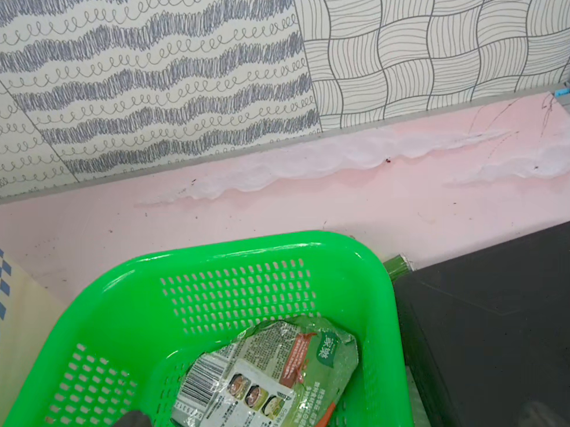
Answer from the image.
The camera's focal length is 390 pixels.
1. In which direction and by how much should the end effector translate sideways to align with the green basket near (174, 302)?
I'd say 14.3cm left.
2. Looking at this frame, should the TCP go left to align with the black case near (522, 346)? Yes or no?
No
3. Is the black case near (522, 346) beyond where the jaws end up after a 20cm advance along their pointing direction? Yes or no?
No
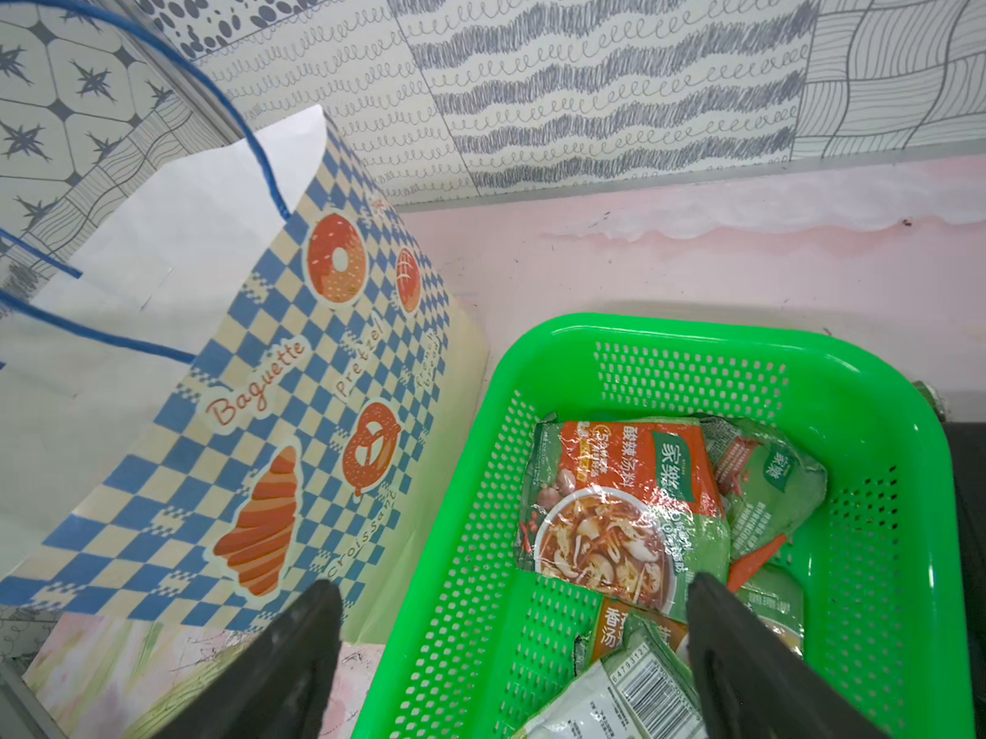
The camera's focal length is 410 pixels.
4. In which direction and by how much should the end effector translate sideways to align with the green basket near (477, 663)?
I'd say 2.3cm left.
5. Is the green basket beyond where the jaws end up after a 7cm advance along their pointing direction? Yes or no?
Yes
